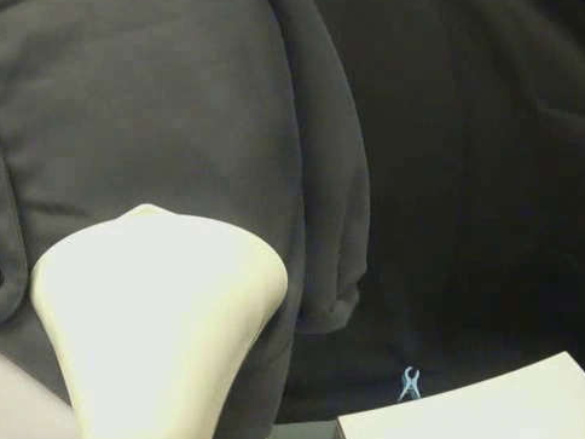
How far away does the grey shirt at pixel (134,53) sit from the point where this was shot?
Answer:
165 millimetres
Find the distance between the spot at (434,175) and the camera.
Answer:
976 millimetres
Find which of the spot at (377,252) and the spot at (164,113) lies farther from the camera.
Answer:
the spot at (377,252)
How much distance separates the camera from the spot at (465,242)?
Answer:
1027 millimetres
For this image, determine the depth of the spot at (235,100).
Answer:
191 millimetres
